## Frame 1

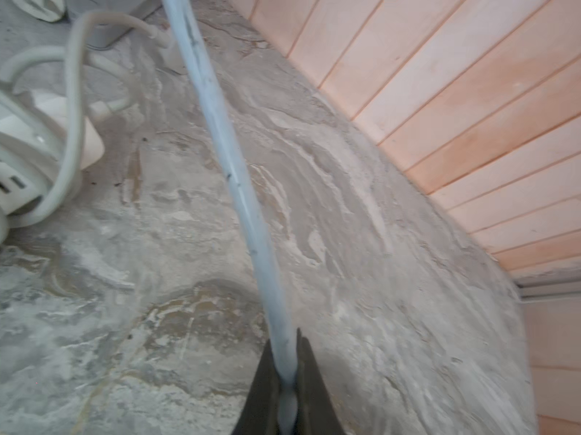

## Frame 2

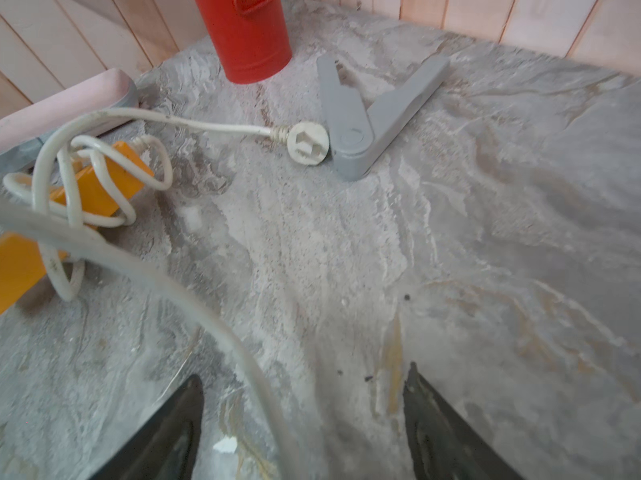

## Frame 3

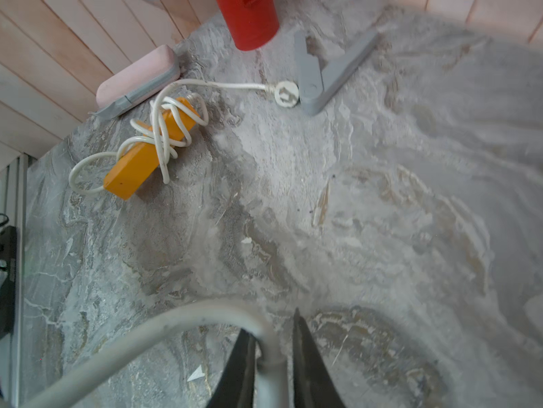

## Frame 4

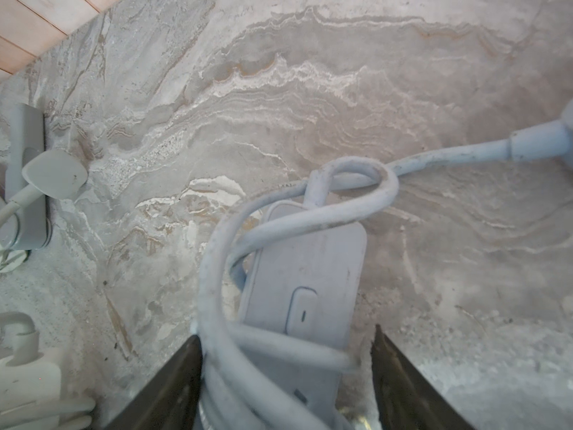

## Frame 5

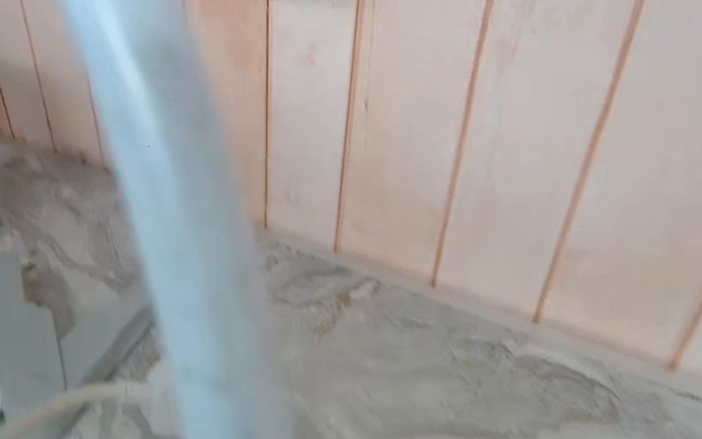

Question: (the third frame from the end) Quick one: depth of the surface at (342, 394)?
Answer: Approximately 18.6 centimeters

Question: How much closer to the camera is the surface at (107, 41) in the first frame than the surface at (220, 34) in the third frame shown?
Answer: 24.2 centimeters

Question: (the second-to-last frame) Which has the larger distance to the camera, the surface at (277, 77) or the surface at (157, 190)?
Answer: The surface at (157, 190)

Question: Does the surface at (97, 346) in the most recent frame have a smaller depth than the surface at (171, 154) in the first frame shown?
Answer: Nope

